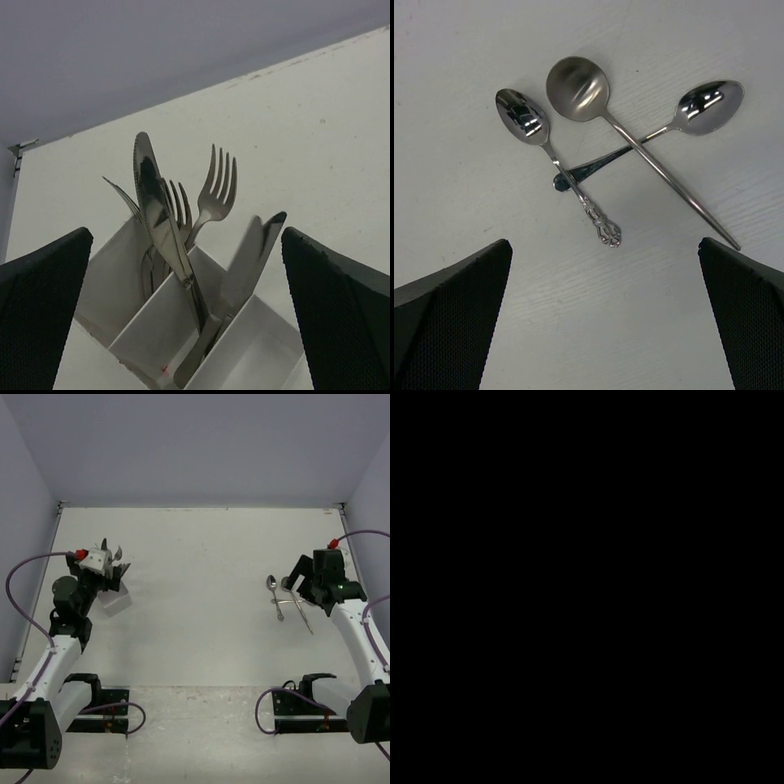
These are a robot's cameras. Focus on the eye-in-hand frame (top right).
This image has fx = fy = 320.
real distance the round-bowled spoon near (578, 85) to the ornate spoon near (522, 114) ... 0.052 m.
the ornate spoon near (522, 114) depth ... 0.265 m.
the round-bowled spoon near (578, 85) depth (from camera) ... 0.250 m.
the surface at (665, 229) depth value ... 0.274 m.
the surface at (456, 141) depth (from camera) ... 0.309 m.
